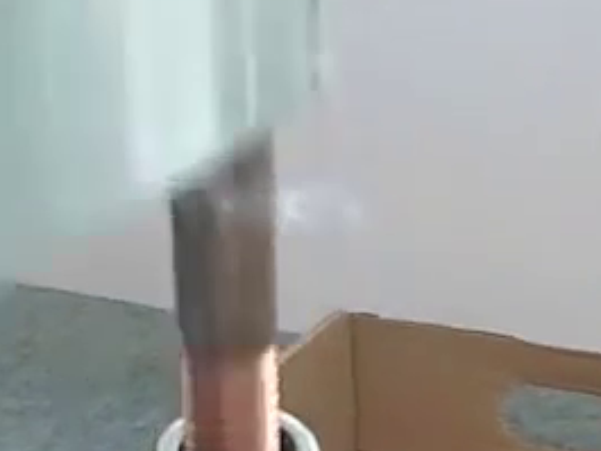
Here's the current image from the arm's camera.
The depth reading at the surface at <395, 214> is 515 millimetres.
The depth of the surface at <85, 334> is 574 millimetres.
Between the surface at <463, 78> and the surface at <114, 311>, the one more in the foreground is the surface at <463, 78>.
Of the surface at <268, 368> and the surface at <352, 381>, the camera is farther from the surface at <352, 381>.
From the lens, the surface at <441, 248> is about 507 millimetres away.
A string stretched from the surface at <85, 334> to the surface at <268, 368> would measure 484 millimetres.
